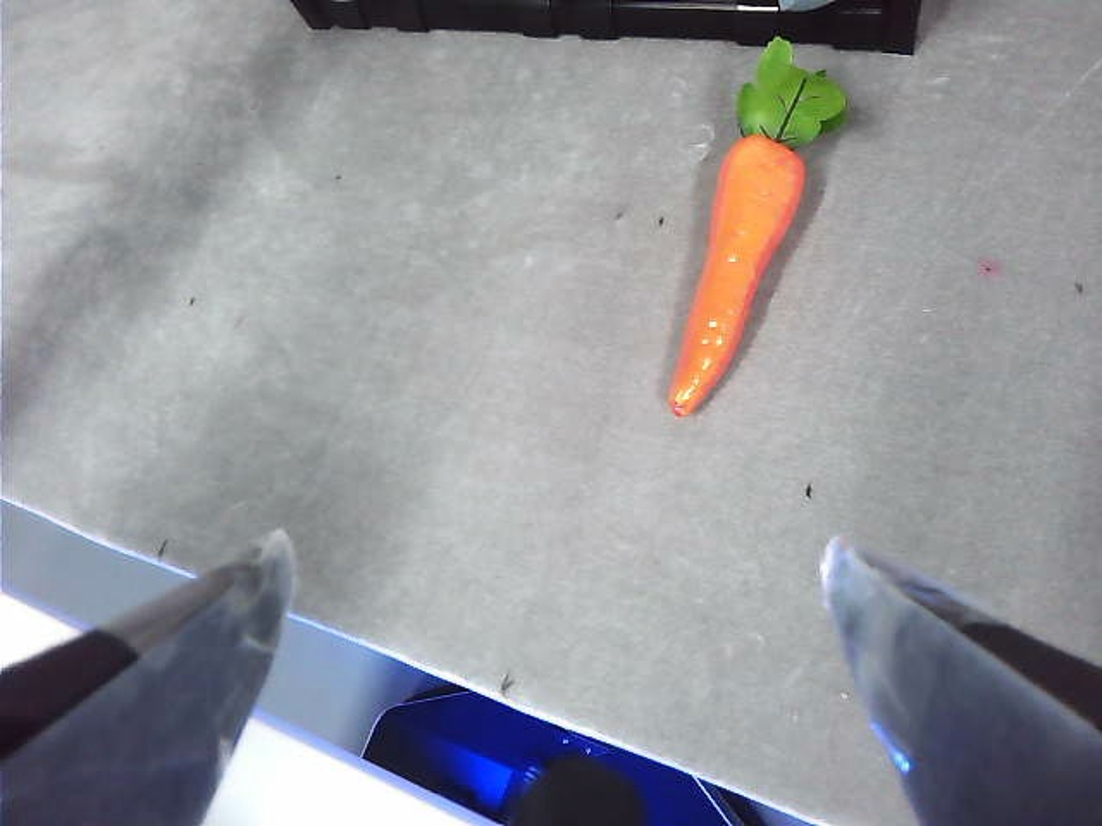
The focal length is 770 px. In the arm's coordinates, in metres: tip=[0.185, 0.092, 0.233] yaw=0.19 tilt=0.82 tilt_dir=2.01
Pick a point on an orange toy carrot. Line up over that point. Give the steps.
Orange toy carrot: pixel (789, 104)
Where the gripper would land: (695, 679)
Offset right in the picture ≈ 0.065 m
Offset up in the picture ≈ 0.251 m
Picture right, in the arm's axes = (cos(yaw), sin(yaw)) = (cos(0.19), sin(0.19)) = (0.982, 0.189)
Picture up, in the arm's axes = (-sin(yaw), cos(yaw)) = (-0.189, 0.982)
Move = offset right * picture right + offset up * picture up = 0.065 * (0.982, 0.189) + 0.251 * (-0.189, 0.982) = (0.016, 0.259) m
Goal = tip + move = (0.185, 0.092) + (0.016, 0.259) = (0.201, 0.351) m
Length of the move = sqrt(0.016^2 + 0.259^2) = 0.259 m
Lined up to begin with (within 0.02 m)? 0.259 >= 0.02, so no
